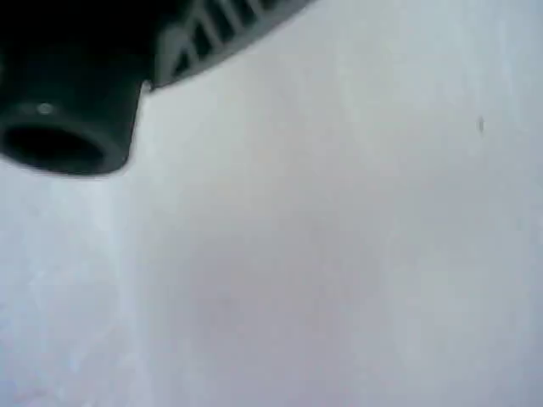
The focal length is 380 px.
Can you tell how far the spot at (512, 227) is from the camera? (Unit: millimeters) The estimated depth of the spot at (512, 227) from the camera is 219 millimeters.
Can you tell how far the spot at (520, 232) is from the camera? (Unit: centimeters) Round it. The distance from the camera to the spot at (520, 232) is 22 centimeters.
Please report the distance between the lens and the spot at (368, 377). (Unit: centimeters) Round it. The spot at (368, 377) is at a depth of 25 centimeters.
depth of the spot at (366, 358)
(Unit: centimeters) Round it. Looking through the camera, the spot at (366, 358) is about 25 centimeters away.
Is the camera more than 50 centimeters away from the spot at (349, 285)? no
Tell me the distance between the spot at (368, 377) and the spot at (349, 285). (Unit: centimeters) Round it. The spot at (368, 377) and the spot at (349, 285) sit about 6 centimeters from each other.
